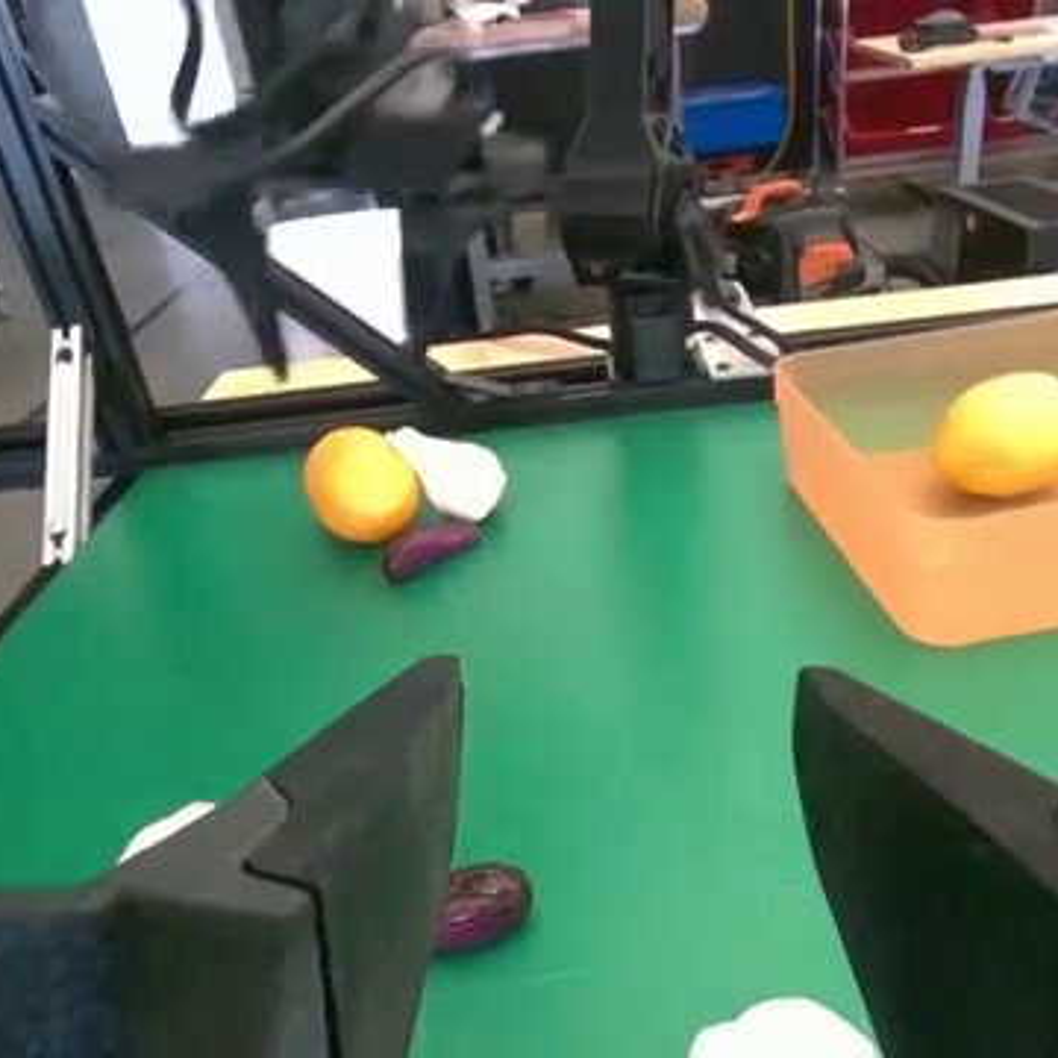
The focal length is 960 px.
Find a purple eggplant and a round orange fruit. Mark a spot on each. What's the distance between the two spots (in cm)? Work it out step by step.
Purple eggplant: pixel (489, 891), depth ≈ 29.6 cm
Round orange fruit: pixel (357, 471), depth ≈ 51.6 cm
Offset in the image plane ≈ 16.8 cm
Depth offset = 51.6 - 29.6 = 22.0 cm
Total distance = sqrt(offset in the image plane^2 + depth offset^2) = sqrt(16.8^2 + 22.0^2) = 27.7 cm
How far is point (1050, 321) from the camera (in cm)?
52.1
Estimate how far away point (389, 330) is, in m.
0.656
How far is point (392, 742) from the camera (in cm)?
8.2
